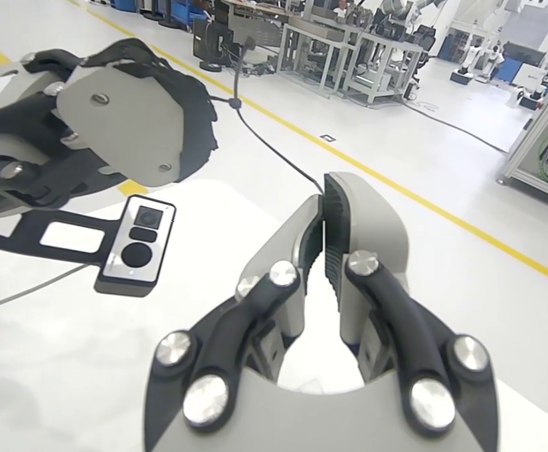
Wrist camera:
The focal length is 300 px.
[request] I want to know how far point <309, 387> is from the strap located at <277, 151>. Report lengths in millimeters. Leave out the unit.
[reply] 2030
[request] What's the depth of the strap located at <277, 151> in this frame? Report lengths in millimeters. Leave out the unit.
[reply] 2238
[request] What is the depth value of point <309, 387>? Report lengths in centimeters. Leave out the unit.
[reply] 35.6
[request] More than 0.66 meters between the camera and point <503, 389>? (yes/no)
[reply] no
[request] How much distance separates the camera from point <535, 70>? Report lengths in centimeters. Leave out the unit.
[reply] 456.2
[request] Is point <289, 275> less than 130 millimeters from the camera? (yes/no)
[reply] yes
